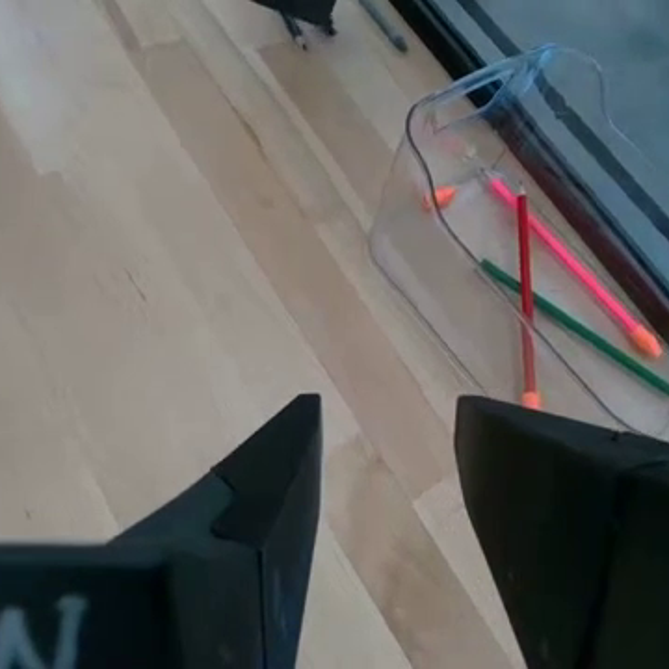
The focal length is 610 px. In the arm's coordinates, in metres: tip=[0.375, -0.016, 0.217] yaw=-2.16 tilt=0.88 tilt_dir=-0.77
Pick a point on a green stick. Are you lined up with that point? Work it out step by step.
Green stick: pixel (554, 313)
Spot straight below the gripper: (256, 580)
Gap right in the picture ≈ 0.196 m
Gap up in the picture ≈ 0.178 m
Picture right, in the arm's axes = (cos(yaw), sin(yaw)) = (cos(-2.16), sin(-2.16)) = (-0.556, -0.831)
Picture up, in the arm's axes = (-sin(yaw), cos(yaw)) = (0.831, -0.556)
Move = gap right × picture right + gap up × picture up = 0.196 × (-0.556, -0.831) + 0.178 × (0.831, -0.556) = (0.039, -0.262) m
New position = tip + move = (0.375, -0.016) + (0.039, -0.262) = (0.414, -0.278) m
Distance to move = √(0.039² + (-0.262)²) = 0.265 m
Lined up (within 0.02 m)? 0.265 ≥ 0.02, so no
